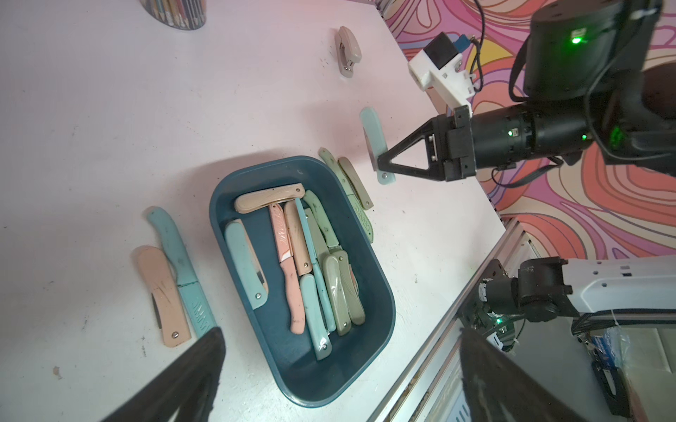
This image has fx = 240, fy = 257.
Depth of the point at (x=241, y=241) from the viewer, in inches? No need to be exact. 11 inches.
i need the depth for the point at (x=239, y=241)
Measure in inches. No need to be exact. 11 inches.
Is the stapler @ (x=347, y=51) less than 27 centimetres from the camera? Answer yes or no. No.
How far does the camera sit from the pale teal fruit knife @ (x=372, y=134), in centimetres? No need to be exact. 30 centimetres.
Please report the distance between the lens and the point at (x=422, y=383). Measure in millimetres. 349 millimetres.
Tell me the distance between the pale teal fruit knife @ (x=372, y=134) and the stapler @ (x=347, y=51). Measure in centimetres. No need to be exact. 29 centimetres.
